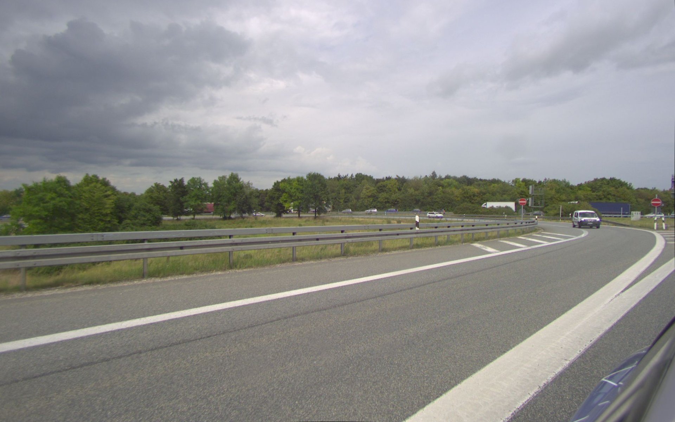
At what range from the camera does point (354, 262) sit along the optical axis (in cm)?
969

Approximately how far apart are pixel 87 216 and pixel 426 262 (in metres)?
49.1

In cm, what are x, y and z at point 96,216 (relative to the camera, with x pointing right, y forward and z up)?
(-3147, 4641, -120)

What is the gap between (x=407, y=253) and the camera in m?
11.7

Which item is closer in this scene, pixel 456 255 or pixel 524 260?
pixel 524 260

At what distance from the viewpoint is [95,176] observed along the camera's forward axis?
5098 cm

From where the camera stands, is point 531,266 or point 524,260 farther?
point 524,260

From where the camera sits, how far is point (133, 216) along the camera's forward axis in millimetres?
55152

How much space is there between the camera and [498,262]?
9.87m

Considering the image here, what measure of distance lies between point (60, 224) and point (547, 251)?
51232mm

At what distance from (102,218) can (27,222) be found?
7488mm

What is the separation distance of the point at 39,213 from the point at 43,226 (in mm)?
1541

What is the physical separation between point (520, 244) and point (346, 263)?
9.72m

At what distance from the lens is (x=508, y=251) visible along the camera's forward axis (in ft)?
41.1

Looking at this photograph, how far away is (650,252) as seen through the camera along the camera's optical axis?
40.0ft

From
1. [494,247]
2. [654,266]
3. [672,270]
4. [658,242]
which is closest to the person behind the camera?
[672,270]

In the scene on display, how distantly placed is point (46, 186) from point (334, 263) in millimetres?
50582

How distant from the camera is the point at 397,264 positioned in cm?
946

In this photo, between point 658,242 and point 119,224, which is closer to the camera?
point 658,242

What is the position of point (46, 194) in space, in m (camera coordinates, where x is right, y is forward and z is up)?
(-34.98, 42.66, 1.40)

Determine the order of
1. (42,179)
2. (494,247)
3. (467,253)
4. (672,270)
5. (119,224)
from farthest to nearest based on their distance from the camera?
1. (119,224)
2. (42,179)
3. (494,247)
4. (467,253)
5. (672,270)

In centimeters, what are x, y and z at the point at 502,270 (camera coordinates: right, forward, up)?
(416, 857, -151)

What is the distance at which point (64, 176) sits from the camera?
44567mm
